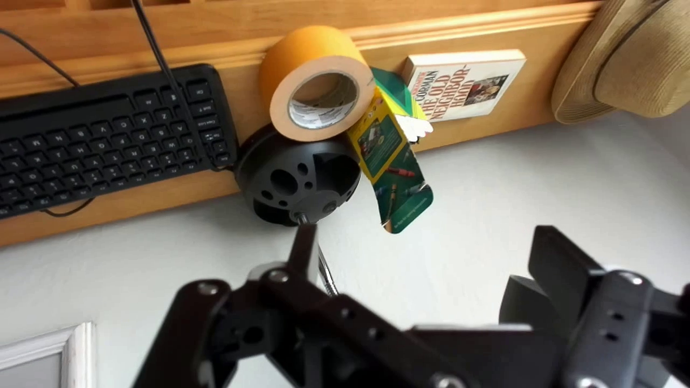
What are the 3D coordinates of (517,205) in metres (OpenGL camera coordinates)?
(0.290, -0.017, -0.674)

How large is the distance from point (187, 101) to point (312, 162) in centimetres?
15.0

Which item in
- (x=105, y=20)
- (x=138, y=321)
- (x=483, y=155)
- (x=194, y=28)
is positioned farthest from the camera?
(x=483, y=155)

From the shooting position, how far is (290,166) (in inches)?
18.27

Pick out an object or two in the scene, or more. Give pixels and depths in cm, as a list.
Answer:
- white paperback book [464,83]: 53.0 cm
- black plastic keyboard [108,134]: 38.8 cm
- pale wall [464,242]: 61.8 cm
- tan straw hat [641,60]: 55.4 cm
- honey-coloured wooden desk [534,91]: 63.8 cm
- thin silver rod [327,272]: 46.6 cm

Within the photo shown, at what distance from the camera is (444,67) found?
1.606 ft

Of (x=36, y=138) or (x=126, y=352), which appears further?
(x=126, y=352)

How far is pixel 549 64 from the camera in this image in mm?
595

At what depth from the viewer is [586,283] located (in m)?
0.12

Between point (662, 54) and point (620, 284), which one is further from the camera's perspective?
point (662, 54)

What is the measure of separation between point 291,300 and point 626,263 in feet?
2.33

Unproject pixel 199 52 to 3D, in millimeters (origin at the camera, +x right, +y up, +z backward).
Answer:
(-147, 142, -393)

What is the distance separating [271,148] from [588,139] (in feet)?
2.16

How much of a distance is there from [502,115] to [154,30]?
52.2cm

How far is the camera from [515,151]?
74.4 cm

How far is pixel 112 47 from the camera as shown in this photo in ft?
1.23

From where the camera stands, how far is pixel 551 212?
0.68m

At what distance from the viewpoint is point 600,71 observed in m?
0.61
